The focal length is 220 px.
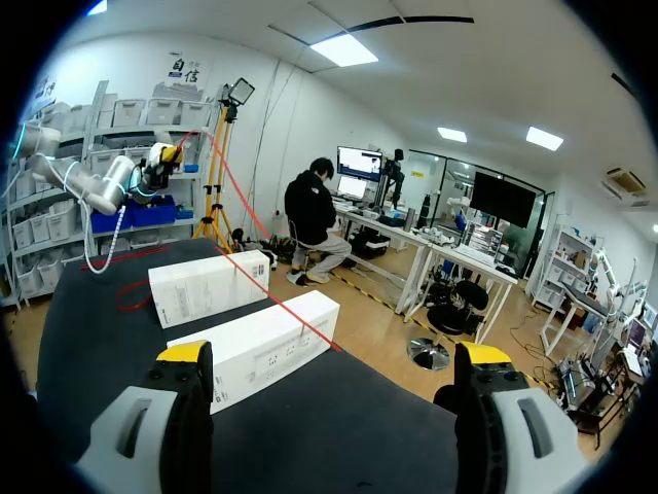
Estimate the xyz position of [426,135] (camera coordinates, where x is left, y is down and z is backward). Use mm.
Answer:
(-2193, -2776, -4302)

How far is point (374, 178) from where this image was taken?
234.6 cm

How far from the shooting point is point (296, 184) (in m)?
1.705

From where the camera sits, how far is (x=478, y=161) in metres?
4.469

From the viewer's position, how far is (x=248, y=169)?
94.88 inches

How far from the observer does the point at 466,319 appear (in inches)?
51.75

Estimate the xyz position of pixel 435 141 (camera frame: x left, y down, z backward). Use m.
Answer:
(-2.520, -2.745, -4.475)

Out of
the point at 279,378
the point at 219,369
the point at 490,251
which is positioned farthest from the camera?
the point at 490,251

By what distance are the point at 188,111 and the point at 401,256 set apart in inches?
142.48

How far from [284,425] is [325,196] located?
162.1 centimetres

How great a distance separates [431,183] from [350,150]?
12.414 ft

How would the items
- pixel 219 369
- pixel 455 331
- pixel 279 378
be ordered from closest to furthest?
pixel 219 369
pixel 279 378
pixel 455 331

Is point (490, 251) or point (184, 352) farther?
point (490, 251)

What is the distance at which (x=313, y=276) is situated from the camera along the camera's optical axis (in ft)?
7.153

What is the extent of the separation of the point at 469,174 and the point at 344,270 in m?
4.484

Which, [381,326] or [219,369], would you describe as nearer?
[219,369]

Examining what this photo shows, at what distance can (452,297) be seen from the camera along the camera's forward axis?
236.6cm

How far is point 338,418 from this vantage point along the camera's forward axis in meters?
0.259

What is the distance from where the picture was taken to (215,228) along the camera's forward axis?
1.755 m

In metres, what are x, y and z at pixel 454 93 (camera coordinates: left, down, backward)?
(-1.582, -2.077, -1.935)

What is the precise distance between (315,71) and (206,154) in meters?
2.109

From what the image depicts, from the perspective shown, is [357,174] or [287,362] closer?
[287,362]

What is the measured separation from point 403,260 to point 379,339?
209.2cm
